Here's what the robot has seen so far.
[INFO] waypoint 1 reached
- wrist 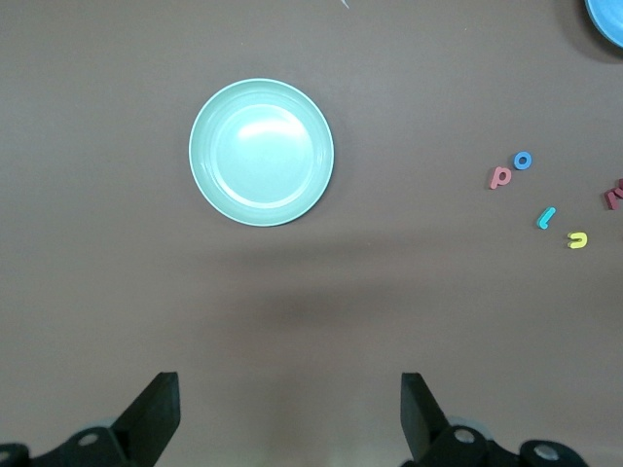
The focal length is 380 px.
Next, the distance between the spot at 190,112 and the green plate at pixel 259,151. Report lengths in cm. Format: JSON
{"answer_cm": 11.2}
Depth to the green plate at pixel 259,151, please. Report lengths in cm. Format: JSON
{"answer_cm": 53.0}
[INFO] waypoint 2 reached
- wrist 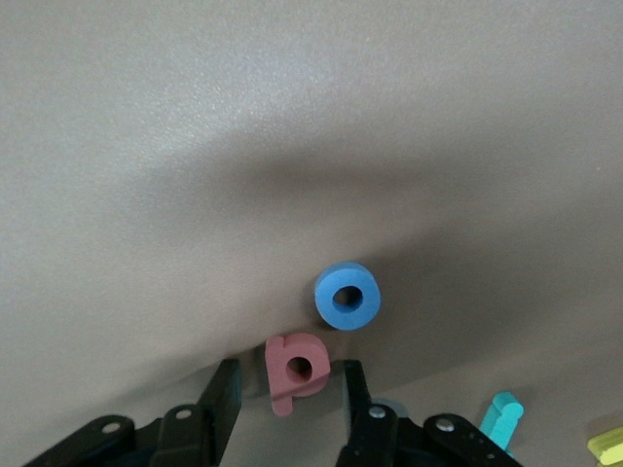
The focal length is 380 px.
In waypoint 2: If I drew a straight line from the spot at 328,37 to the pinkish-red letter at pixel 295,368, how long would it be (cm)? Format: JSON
{"answer_cm": 12.4}
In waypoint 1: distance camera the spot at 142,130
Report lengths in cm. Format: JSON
{"answer_cm": 53.1}
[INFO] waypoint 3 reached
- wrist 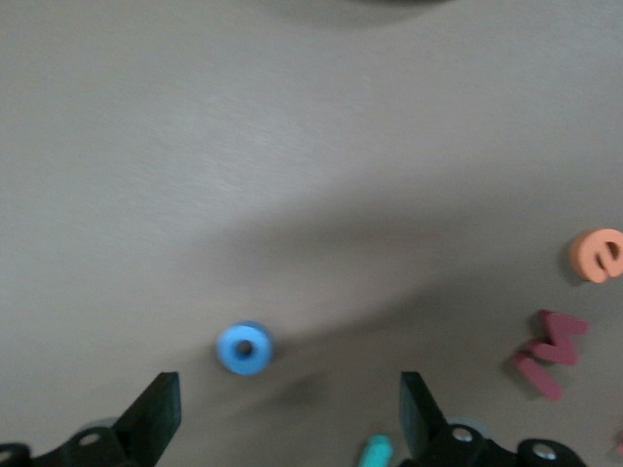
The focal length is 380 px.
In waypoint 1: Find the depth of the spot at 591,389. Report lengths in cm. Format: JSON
{"answer_cm": 60.5}
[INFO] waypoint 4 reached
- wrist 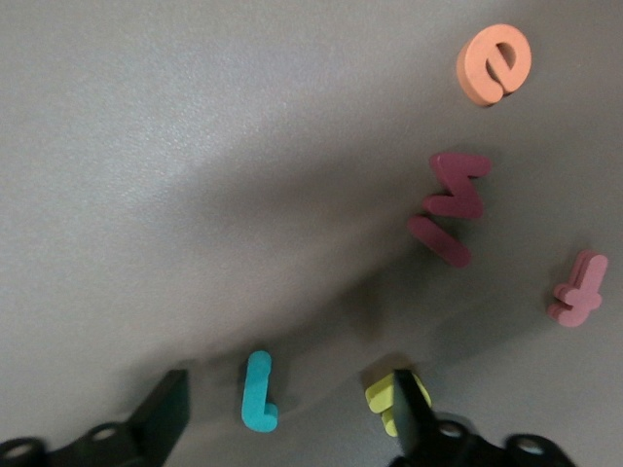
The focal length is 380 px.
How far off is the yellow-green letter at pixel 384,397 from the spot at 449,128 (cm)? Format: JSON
{"answer_cm": 11.3}
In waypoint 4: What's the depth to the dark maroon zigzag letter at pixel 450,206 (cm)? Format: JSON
{"answer_cm": 14.6}
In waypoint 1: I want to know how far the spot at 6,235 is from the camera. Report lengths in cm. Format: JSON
{"answer_cm": 56.3}
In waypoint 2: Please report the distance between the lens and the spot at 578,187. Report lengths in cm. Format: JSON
{"answer_cm": 14.2}
